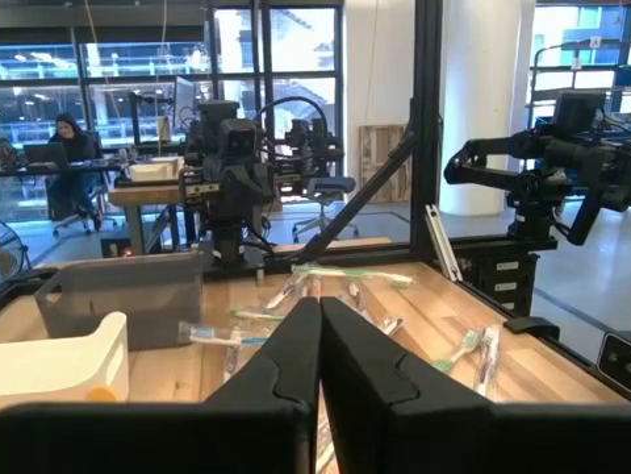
### From where this photo was taken, how far away is the desk at (25, 173)? Tell me briefly.
3.39 m from the camera.

### which of pixel (246, 40) and pixel (421, 123) does the camera see from farther away
Answer in a sentence.
It would be pixel (246, 40).

### Pixel (306, 77) or pixel (540, 296): which one is nearer the camera? Tell me briefly.
Pixel (540, 296), by the look of it.

### Could you tell me how far apart pixel (3, 163) and the desk at (25, 173) really are? Answer in a sentence.
They're about 0.25 m apart.

### Distance from camera: which is greater, pixel (3, 163) or pixel (596, 307)? Tell me briefly.
Pixel (3, 163), by depth.

### How far is pixel (306, 77) to pixel (540, 296)? Tell me briefly.
Looks like 2.97 m.

### what is distance of pixel (83, 82) to the camera
Answer in a sentence.
That's 3.80 m.

